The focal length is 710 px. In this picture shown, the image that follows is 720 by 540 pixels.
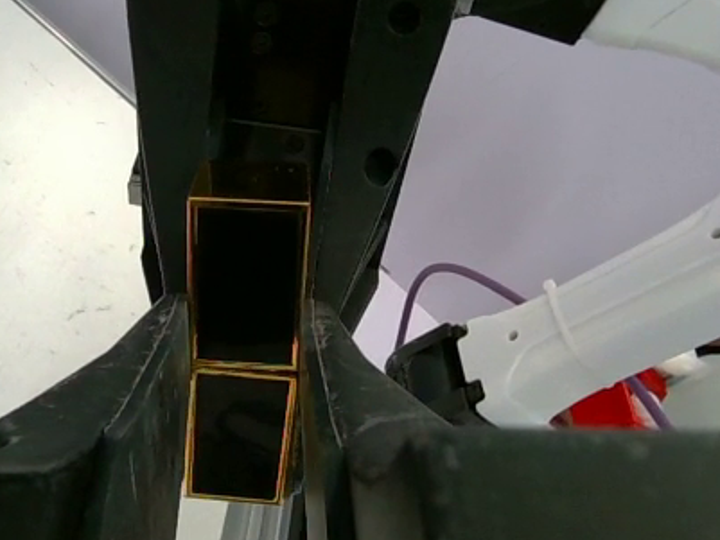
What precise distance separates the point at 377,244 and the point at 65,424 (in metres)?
0.129

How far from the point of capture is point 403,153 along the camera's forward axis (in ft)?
0.536

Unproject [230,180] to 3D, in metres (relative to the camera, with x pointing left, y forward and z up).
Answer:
(0.026, 0.139, 0.018)

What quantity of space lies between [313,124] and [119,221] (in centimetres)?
35.1

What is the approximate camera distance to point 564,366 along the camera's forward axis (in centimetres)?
42.3

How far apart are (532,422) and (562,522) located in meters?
0.424

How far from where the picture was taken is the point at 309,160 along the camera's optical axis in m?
0.191

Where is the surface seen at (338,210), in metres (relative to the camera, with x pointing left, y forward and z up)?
(0.005, 0.165, 0.014)

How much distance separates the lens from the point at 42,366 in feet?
1.246

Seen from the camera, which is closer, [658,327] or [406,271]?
[658,327]

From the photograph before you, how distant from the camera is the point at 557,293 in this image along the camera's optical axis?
0.440 meters

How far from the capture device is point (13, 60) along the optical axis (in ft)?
1.620

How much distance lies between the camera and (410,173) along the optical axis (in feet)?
2.291

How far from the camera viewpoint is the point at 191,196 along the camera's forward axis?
13.2 centimetres

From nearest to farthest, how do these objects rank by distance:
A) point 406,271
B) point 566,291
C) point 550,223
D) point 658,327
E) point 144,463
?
point 144,463
point 658,327
point 566,291
point 550,223
point 406,271

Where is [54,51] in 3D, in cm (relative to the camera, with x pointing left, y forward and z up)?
(24.8, 54.0, 17.8)

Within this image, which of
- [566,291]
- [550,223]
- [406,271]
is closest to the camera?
[566,291]

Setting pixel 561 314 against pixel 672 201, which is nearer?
pixel 561 314

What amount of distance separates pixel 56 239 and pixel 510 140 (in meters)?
0.419

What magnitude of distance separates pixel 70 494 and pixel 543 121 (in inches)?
25.33

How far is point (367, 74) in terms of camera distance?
0.511 feet

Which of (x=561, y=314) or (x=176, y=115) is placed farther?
(x=561, y=314)

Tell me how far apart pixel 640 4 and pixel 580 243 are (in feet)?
1.642
